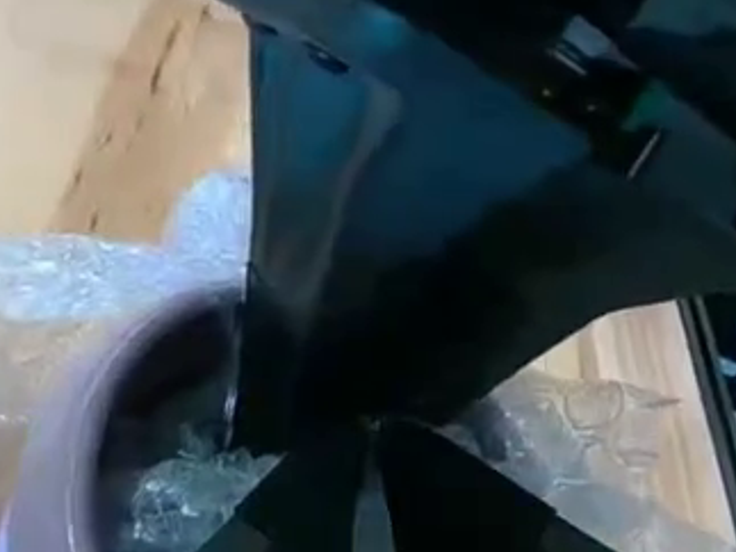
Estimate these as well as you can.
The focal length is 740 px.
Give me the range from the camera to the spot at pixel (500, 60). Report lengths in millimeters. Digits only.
82
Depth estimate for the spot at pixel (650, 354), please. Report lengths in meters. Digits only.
0.276
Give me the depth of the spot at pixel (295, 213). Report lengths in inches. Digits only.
3.7
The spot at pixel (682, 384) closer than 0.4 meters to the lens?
Yep.
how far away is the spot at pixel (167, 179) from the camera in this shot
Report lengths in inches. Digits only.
8.5
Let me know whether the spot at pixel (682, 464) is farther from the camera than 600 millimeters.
Nope.
